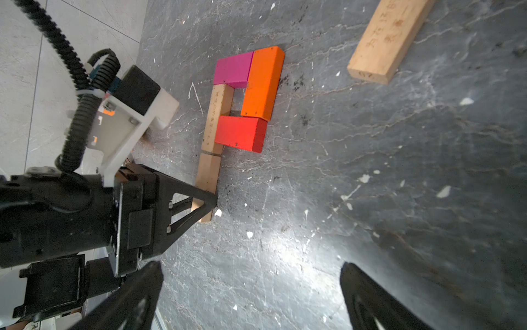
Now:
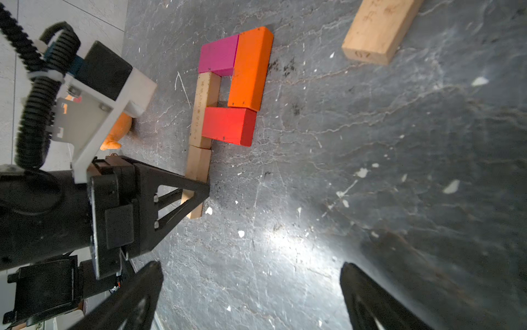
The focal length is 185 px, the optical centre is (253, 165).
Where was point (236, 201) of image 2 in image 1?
[246, 204]
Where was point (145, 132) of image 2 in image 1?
[157, 137]
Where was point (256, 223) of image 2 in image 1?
[264, 225]
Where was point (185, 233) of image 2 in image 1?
[194, 234]
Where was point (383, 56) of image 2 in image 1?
[383, 77]
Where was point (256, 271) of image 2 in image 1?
[263, 270]
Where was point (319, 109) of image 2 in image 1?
[326, 120]
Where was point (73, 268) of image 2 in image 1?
[80, 267]
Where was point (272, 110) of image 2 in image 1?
[282, 120]
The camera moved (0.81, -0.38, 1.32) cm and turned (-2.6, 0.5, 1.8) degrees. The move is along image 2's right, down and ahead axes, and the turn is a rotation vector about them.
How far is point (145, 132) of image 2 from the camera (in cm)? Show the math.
Match in image 1: (157, 137)
Lens distortion: small
With the camera's turn undone = (157, 137) rotated by (2.6, -0.5, -1.8) degrees = (153, 131)
Disparity in x = 153 - 145 = 8 px, too small to triangulate
Depth ~ 35.1 cm
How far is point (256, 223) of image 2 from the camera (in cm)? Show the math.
Match in image 1: (264, 225)
Lens distortion: small
With the camera's turn undone = (264, 225) rotated by (2.6, -0.5, -1.8) degrees = (264, 215)
Disparity in x = 264 - 256 = 8 px, too small to triangulate
Depth ~ 16.5 cm
